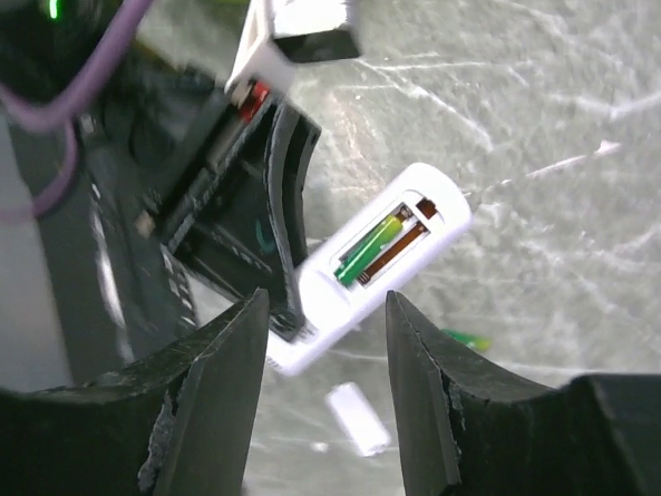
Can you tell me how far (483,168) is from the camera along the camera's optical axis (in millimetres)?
413

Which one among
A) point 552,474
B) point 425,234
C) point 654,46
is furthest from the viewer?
point 654,46

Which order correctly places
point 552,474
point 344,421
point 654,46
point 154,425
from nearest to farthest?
1. point 552,474
2. point 154,425
3. point 344,421
4. point 654,46

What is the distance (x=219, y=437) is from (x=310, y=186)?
337 mm

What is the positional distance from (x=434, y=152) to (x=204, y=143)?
0.863 ft

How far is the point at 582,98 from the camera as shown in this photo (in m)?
0.422

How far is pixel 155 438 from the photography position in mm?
63

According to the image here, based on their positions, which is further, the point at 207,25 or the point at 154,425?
the point at 207,25

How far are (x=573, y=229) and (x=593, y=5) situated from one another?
239 mm

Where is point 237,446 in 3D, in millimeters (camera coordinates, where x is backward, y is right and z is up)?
(-110, -23, -50)

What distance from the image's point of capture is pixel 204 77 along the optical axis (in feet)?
0.728

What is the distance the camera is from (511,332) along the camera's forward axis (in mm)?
387

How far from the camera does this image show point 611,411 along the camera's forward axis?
0.031m

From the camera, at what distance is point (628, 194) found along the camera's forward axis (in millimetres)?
405

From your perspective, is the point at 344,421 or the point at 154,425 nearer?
the point at 154,425

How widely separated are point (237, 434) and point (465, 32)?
17.74 inches

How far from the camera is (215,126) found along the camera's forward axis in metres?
0.212

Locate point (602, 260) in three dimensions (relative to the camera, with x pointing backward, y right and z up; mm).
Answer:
(-395, 251, -11)

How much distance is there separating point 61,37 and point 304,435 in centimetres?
32.9

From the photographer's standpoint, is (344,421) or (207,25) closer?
(344,421)

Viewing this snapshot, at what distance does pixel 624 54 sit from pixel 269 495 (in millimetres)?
537

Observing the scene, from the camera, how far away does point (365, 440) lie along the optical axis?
37.0cm

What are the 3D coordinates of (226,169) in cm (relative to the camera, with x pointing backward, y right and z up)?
(-21.5, -5.1, 3.8)
